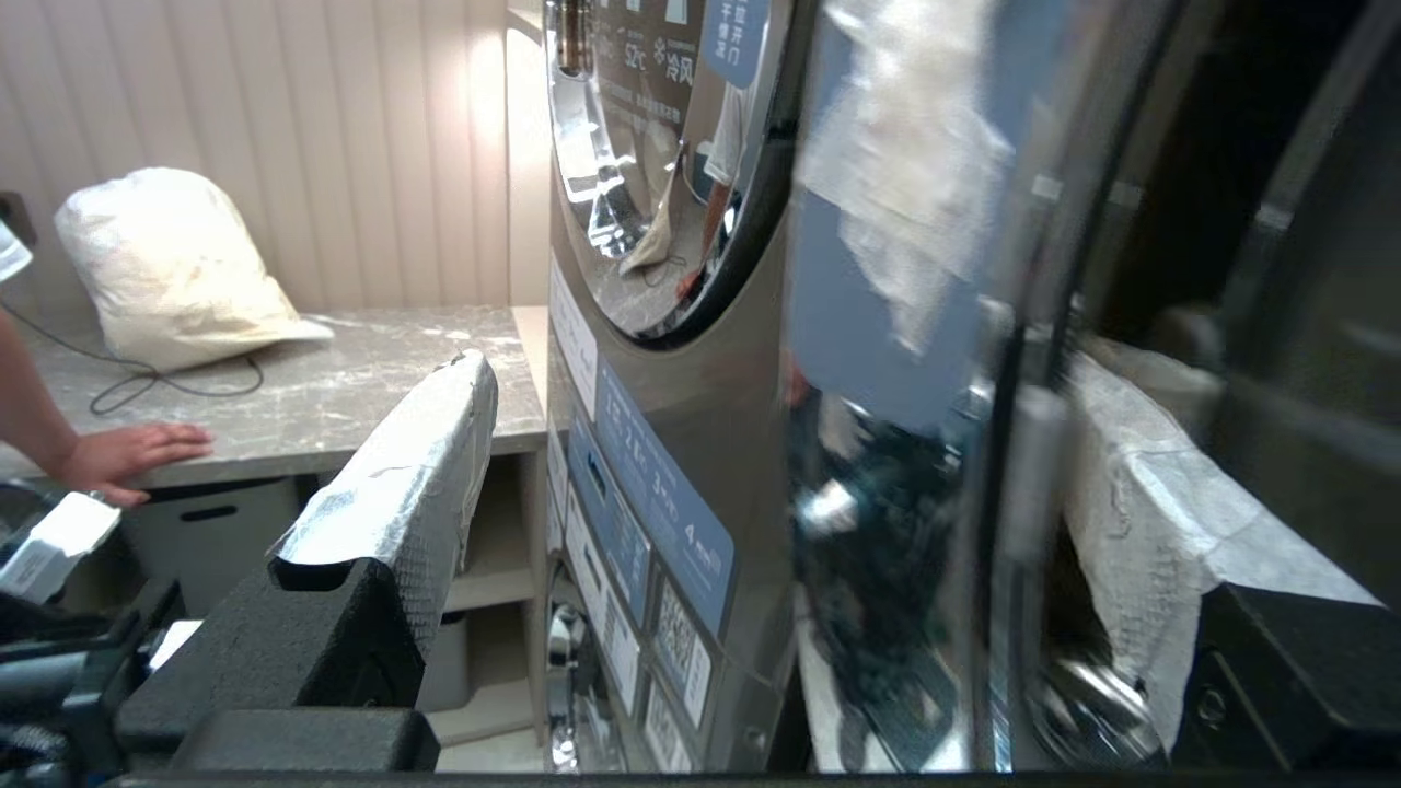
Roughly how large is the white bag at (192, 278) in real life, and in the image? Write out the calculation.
Actual span ≈ 34.3 cm
Edge pixels: (144, 169), (228, 358)
Span in pixels = √((228 - 144)² + (358 - 169)²) = 207 px
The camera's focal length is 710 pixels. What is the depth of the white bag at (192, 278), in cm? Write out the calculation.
Distance from the camera = focal length × actual span / span in pixels = 710 × 34.3 / 207 = 117.6 cm
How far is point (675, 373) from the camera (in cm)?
53.3
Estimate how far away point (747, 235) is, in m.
0.419
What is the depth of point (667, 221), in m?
0.516
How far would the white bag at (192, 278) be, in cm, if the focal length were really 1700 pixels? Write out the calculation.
Distance from the camera = focal length × actual span / span in pixels = 1700 × 34.3 / 207 = 281.7 cm
